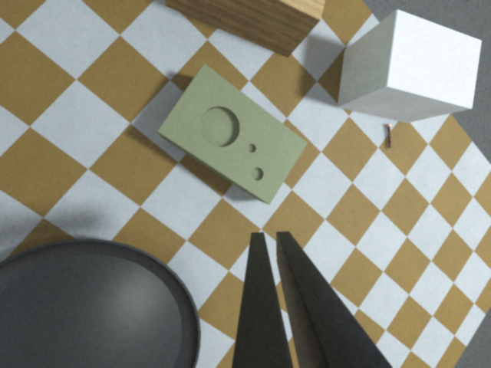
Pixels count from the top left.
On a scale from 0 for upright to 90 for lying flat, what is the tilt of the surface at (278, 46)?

0°

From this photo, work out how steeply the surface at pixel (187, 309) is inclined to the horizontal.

33°

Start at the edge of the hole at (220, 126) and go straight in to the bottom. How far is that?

0.7 centimeters

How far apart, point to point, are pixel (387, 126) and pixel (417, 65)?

8.3 centimeters

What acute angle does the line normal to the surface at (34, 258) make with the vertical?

32°

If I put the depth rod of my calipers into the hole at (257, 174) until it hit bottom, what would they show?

0.4 centimeters

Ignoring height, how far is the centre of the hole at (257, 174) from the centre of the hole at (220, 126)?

5.3 centimeters

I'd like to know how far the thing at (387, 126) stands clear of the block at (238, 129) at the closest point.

12.5 centimeters

